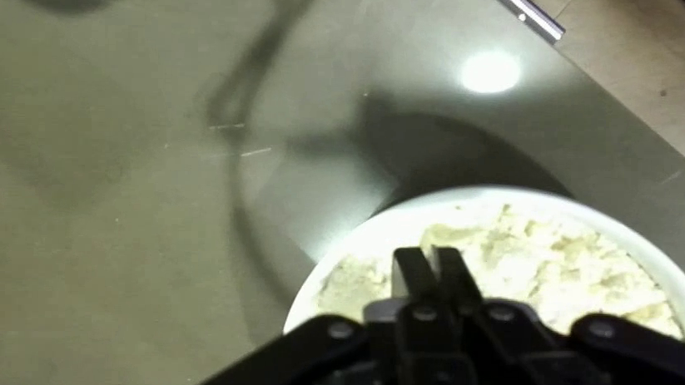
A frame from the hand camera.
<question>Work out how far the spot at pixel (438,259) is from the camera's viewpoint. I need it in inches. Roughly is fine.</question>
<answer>6</answer>
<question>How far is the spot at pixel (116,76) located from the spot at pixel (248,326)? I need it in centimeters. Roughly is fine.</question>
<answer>15</answer>
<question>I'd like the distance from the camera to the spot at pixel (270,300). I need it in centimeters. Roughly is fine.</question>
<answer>31</answer>
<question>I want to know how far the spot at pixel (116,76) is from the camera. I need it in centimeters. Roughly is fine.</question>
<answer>32</answer>
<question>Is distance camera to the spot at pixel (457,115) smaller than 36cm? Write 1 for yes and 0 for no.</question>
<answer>1</answer>
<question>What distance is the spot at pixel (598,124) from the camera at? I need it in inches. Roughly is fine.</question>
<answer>11</answer>
